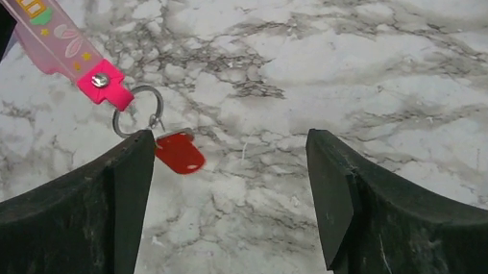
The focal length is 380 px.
- Is the pink plastic strap at x=50, y=37 positioned less than 20 cm from the arm's fingertips? (Y/N)
- Y
